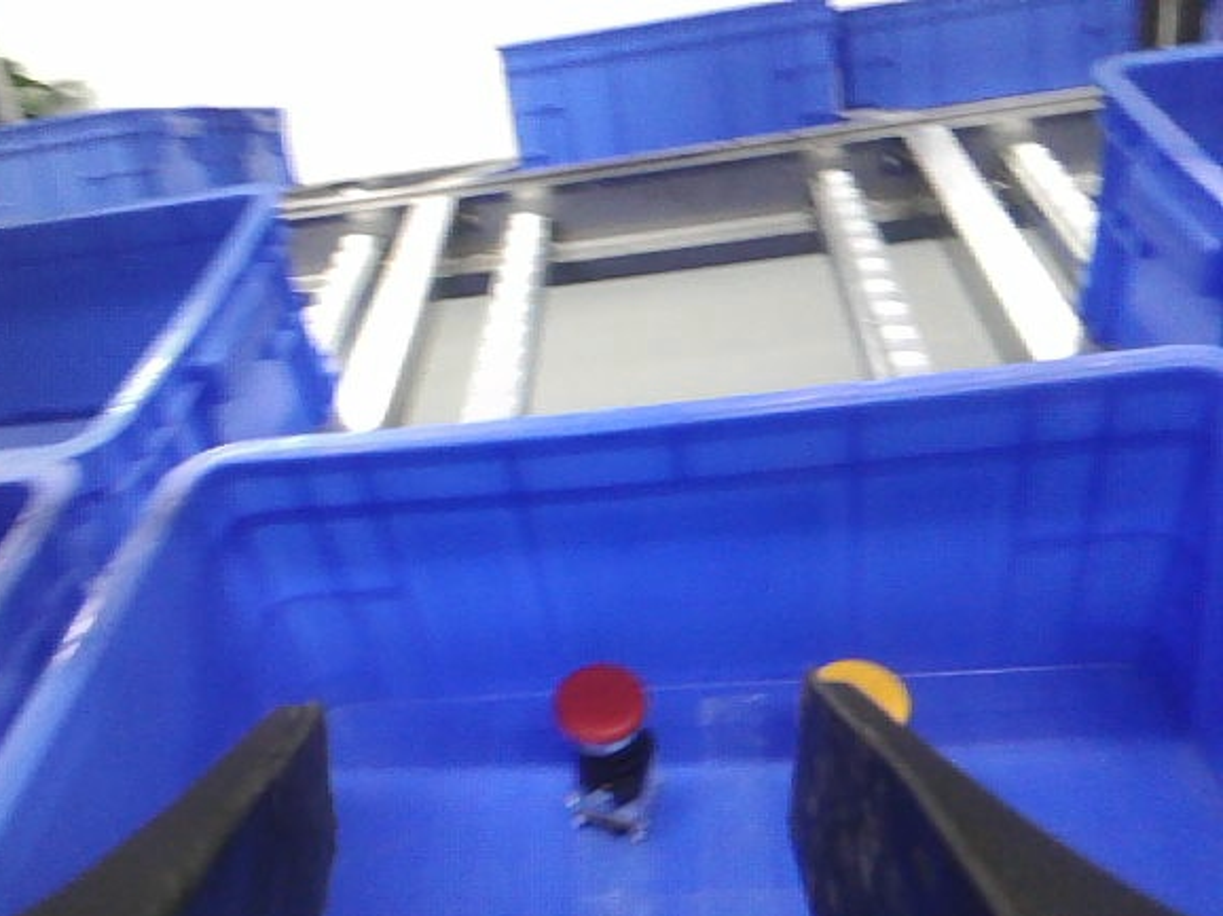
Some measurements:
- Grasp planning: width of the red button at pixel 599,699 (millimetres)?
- Looks like 36 millimetres.
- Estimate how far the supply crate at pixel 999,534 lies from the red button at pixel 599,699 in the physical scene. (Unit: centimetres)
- My estimate is 18.2 centimetres.
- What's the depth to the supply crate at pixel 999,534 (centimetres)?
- Maybe 43.9 centimetres.
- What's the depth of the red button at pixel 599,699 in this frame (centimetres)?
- Approximately 41.9 centimetres.
